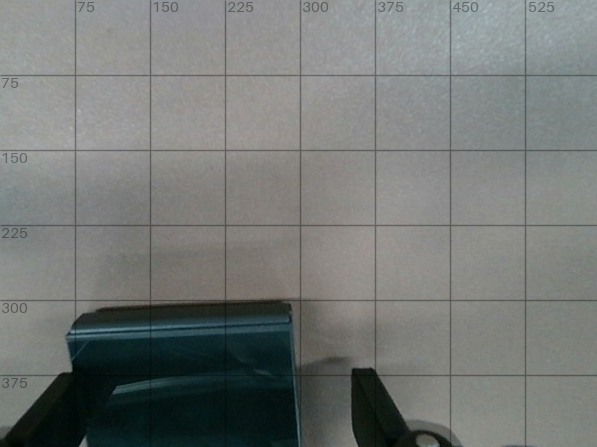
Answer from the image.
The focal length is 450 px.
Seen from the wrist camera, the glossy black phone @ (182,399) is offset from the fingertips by 10 millimeters left.
